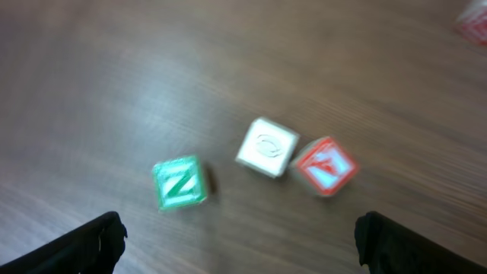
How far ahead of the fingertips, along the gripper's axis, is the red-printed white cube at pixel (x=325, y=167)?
0.065 meters from the fingertips.
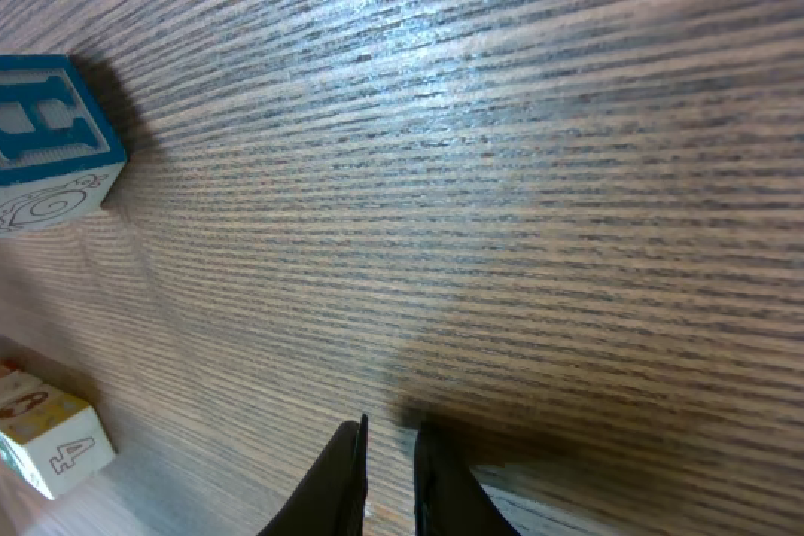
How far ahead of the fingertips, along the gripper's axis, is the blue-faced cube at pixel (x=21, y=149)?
0.031 meters from the fingertips.
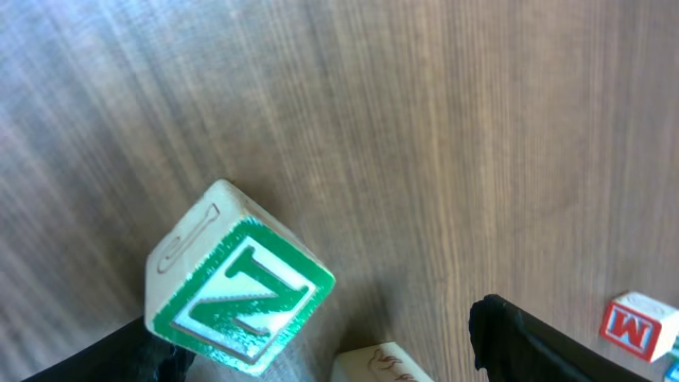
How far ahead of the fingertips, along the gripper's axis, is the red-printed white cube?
0.093 meters from the fingertips.
